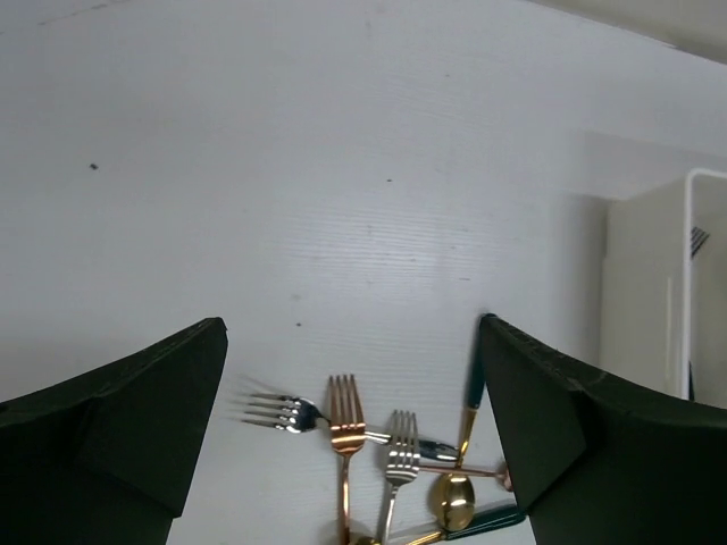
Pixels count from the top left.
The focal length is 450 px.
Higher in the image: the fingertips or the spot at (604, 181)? In the image, the spot at (604, 181) appears higher than the fingertips.
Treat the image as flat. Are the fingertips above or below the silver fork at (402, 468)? In the image, the fingertips are above the silver fork at (402, 468).
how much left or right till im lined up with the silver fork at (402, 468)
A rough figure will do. To be in line with the silver fork at (402, 468), the fingertips should slide 3 centimeters right.
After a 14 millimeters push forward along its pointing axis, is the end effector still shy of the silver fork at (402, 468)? yes
